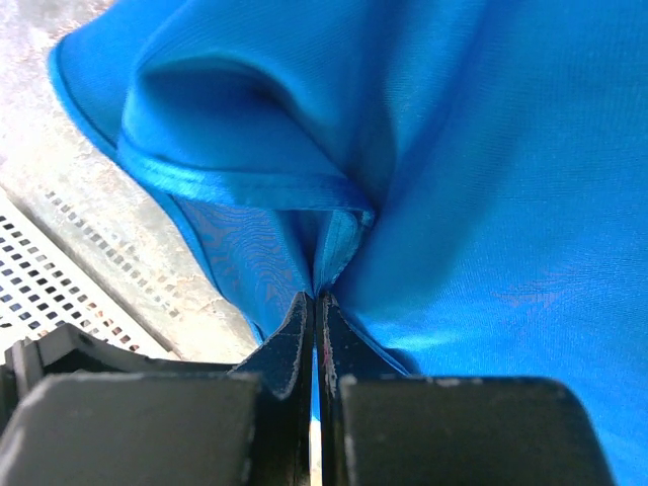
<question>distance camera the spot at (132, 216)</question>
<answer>About 23.8 centimetres.</answer>
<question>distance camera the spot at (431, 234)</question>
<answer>About 11.8 centimetres.</answer>
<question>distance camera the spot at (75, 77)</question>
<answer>About 13.6 centimetres.</answer>
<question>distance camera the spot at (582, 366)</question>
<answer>About 12.0 centimetres.</answer>
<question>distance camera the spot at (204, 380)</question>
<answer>About 3.4 centimetres.</answer>
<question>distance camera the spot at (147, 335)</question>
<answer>About 35.4 centimetres.</answer>
